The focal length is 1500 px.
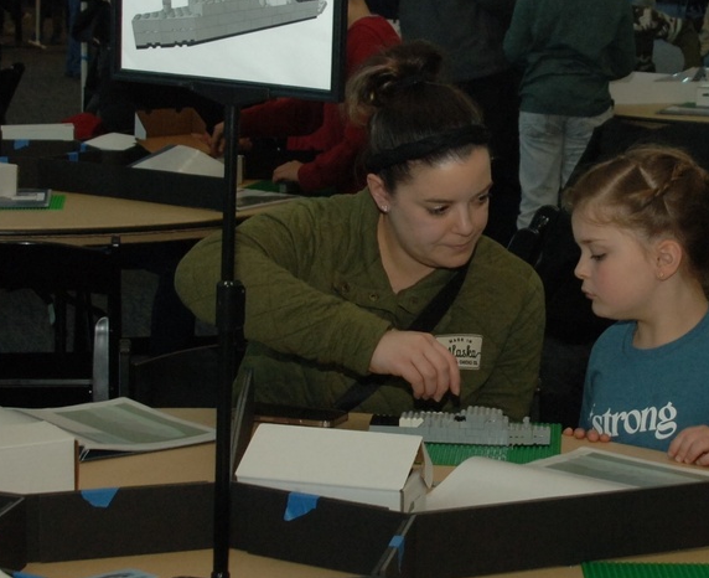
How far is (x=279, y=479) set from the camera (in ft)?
4.81

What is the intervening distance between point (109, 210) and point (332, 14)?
7.44 ft

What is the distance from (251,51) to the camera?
4.11ft

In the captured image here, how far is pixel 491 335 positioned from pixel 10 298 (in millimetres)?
3587

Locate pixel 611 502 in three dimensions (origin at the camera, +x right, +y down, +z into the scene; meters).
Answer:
(0.25, 0.21, 1.43)

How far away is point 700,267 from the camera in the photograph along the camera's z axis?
220cm

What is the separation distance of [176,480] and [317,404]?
1.94ft

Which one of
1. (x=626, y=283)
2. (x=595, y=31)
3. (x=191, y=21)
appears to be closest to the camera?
(x=191, y=21)

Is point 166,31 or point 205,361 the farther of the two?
point 205,361

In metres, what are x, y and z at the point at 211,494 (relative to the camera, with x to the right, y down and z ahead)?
(-0.14, 0.20, 1.47)

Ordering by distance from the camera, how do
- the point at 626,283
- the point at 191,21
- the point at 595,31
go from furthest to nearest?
the point at 595,31, the point at 626,283, the point at 191,21

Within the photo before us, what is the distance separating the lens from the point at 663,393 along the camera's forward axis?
2096 mm

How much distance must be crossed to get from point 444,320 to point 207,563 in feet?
2.91

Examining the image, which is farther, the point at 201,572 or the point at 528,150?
the point at 528,150

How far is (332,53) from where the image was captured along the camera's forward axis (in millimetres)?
1226

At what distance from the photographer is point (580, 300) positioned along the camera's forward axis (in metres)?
3.22

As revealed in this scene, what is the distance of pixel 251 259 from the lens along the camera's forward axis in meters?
2.14

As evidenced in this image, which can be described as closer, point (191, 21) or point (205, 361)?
point (191, 21)

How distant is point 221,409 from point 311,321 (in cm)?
76

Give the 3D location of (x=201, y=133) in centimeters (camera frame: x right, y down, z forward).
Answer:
(-45, -46, 448)

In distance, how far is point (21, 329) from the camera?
5.09m

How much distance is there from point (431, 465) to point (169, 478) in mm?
298

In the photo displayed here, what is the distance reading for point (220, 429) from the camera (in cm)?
125
